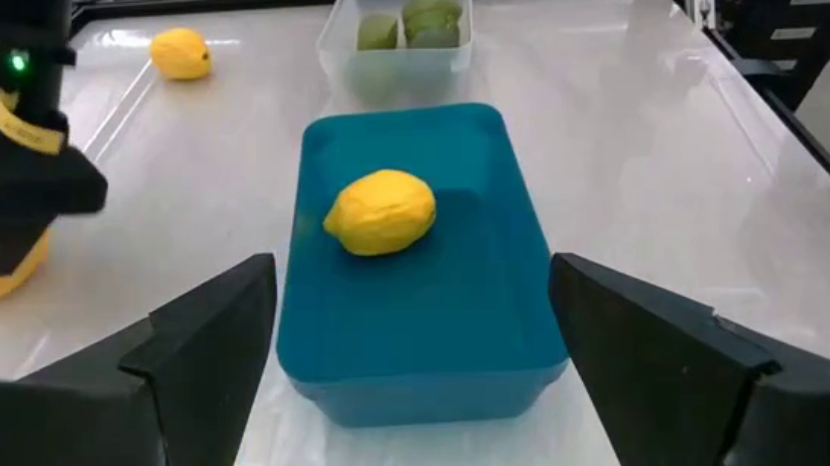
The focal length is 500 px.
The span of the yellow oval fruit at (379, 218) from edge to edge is 6.1 cm.
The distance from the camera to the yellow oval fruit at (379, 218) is 29.3 cm.
